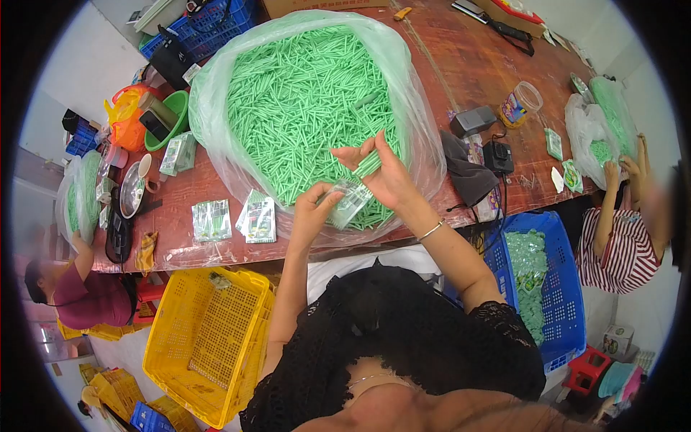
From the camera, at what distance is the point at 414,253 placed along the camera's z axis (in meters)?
0.598

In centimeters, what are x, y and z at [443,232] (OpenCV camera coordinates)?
(15.6, 2.6, 35.1)

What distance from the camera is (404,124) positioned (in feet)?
1.446

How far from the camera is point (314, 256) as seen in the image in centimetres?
64.4

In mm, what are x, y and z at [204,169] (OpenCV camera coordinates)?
(-433, -139, 537)

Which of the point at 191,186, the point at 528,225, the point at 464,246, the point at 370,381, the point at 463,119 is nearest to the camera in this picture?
the point at 370,381

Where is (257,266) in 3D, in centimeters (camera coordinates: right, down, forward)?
(-37.1, 19.9, 81.0)

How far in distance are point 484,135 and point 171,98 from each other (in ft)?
3.483

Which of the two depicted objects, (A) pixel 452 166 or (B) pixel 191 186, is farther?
(B) pixel 191 186

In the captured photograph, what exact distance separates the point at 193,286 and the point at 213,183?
524 mm

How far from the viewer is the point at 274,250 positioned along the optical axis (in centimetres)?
48.9

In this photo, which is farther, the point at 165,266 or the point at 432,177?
the point at 165,266

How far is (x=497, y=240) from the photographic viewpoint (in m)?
0.600

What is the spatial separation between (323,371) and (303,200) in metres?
0.273

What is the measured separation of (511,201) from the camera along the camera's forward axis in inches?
18.73

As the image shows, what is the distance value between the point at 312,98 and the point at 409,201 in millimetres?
339

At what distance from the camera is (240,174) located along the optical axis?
0.477 meters

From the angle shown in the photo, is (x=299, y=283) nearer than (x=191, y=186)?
Yes

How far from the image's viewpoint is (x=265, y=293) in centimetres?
61.9

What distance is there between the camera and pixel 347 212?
405mm

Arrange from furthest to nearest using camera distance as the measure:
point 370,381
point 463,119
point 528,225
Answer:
1. point 528,225
2. point 463,119
3. point 370,381

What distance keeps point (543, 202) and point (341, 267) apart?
64.1cm

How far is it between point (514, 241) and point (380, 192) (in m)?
0.746
